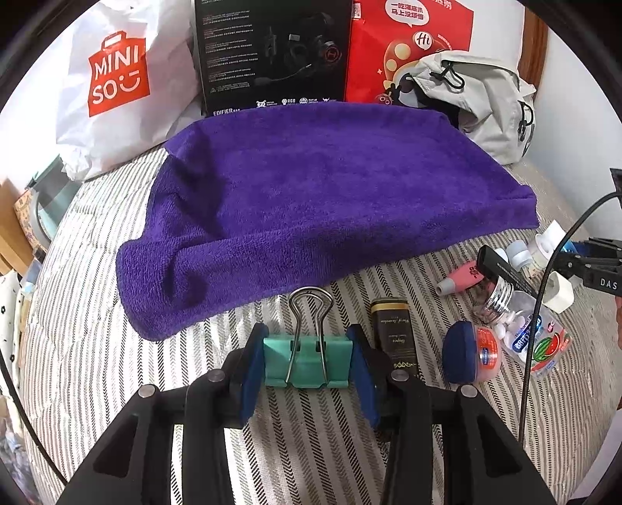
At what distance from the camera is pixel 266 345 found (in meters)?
0.103

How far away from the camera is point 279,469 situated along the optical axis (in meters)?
0.085

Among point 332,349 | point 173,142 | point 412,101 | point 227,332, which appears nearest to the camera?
point 332,349

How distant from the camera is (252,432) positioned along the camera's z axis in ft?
0.315

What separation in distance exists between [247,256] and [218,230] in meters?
0.057

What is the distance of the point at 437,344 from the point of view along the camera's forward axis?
0.122 meters

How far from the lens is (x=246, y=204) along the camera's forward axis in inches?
6.95

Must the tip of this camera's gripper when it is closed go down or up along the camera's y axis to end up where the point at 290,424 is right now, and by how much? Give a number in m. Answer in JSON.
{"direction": "down", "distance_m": 0.041}

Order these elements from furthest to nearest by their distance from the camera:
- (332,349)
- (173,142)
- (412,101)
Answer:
(412,101) → (173,142) → (332,349)

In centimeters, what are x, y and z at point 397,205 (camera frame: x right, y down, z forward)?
(7.4, -5.3, 18.2)

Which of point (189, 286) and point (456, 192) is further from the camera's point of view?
point (456, 192)

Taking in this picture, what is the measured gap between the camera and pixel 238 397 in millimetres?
66

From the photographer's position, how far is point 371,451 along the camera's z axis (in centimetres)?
9.0

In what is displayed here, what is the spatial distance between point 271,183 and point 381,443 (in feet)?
0.656

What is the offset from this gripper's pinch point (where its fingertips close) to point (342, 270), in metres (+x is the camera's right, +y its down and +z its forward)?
(0.021, -0.034, 0.010)

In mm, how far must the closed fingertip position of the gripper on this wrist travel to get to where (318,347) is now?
29

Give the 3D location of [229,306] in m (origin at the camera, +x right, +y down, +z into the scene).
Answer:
(-0.045, 0.022, 0.132)

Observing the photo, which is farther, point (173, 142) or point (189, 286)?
point (173, 142)

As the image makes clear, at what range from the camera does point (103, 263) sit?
5.92 inches

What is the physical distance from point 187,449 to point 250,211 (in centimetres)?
15.9

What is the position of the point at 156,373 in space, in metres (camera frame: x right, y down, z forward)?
(-0.088, 0.060, 0.109)

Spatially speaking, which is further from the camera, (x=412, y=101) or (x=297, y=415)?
(x=412, y=101)

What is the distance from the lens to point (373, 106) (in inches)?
9.81

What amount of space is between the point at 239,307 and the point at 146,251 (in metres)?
0.062

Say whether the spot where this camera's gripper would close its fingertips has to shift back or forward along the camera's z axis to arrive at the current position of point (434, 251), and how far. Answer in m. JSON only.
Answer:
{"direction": "forward", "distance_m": 0.028}

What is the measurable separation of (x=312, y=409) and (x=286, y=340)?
0.131 ft

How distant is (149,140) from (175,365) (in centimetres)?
28.8
